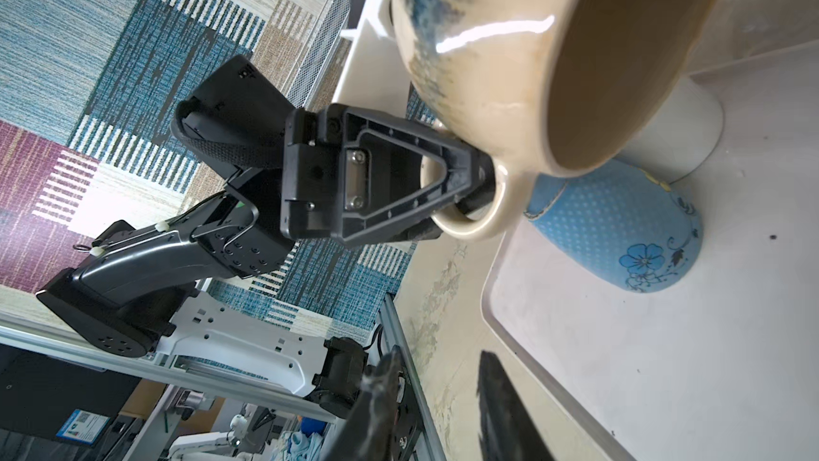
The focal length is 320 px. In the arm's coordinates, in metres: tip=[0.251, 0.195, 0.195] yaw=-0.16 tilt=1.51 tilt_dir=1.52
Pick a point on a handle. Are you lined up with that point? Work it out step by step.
Handle: pixel (481, 225)
Where the gripper would land, going straight down: below the image
Gap right in the image ≈ 0.016 m
Gap up in the image ≈ 0.051 m
Image right, in the arm's axes = (cos(yaw), sin(yaw)) = (cos(-0.16), sin(-0.16)) = (0.987, -0.159)
Image up, in the arm's axes = (-sin(yaw), cos(yaw)) = (0.159, 0.987)
Move = gap right × image right + gap up × image up = 0.016 × (0.987, -0.159) + 0.051 × (0.159, 0.987) = (0.024, 0.048) m
New position = tip + move = (0.251, 0.195) + (0.024, 0.048) = (0.275, 0.243) m
Distance to move = √(0.024² + 0.048²) = 0.054 m
Lined up (within 0.02 m)? 0.054 ≥ 0.02, so no
